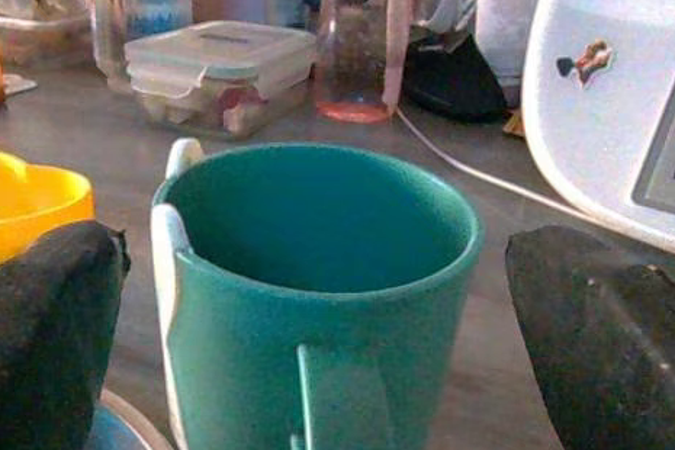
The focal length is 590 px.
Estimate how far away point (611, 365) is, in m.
0.068
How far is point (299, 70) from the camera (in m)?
0.470
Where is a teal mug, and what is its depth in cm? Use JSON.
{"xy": [250, 235], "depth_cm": 18.4}
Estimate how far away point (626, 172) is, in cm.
30.0
